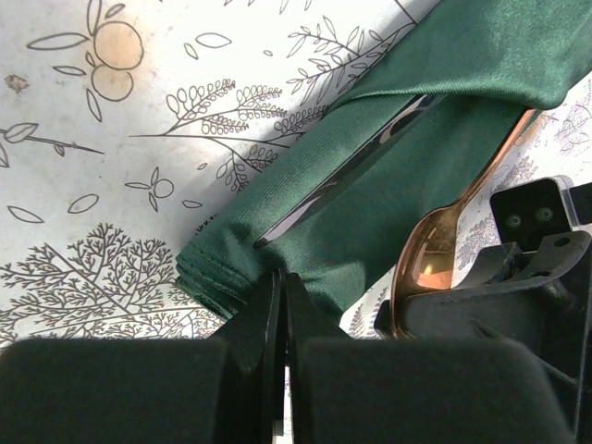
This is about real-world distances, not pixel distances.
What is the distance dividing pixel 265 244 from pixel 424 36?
8.5 cm

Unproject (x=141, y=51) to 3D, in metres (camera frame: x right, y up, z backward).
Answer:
(-0.033, 0.037, -0.085)

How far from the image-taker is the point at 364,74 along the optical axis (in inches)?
5.06

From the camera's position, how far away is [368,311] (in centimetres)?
23.1

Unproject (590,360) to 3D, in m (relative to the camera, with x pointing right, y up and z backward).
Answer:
(0.115, -0.054, -0.155)

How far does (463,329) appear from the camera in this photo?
14.3 cm

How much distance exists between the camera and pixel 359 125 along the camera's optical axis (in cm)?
12.7

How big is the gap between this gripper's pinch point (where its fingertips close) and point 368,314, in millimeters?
103

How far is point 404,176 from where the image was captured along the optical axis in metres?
0.156

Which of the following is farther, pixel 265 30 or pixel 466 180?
pixel 466 180

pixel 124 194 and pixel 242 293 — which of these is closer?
pixel 124 194

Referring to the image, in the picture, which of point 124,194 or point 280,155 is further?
point 280,155

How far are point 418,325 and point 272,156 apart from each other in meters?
0.075

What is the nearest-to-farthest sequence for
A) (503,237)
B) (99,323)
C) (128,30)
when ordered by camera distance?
(128,30) → (99,323) → (503,237)

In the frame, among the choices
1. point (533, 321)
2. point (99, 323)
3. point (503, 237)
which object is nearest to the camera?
point (99, 323)

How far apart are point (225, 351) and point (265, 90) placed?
3.46 inches

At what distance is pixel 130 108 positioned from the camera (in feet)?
0.294

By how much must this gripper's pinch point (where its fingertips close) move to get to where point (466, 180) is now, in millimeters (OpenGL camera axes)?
(80, 38, -27)

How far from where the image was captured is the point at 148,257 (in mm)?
115

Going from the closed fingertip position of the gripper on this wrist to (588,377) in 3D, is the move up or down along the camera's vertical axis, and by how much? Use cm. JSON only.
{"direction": "down", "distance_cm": 3.9}

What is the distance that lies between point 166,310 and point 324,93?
8.6cm

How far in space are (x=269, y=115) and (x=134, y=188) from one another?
1.68 inches

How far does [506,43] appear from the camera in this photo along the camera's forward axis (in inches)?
5.56

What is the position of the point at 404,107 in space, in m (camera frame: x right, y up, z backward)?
(0.037, 0.039, -0.135)

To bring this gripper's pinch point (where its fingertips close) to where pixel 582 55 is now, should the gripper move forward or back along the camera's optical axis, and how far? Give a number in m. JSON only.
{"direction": "forward", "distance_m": 0.038}

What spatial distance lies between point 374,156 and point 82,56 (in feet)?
0.309

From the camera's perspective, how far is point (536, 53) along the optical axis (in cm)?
15.6
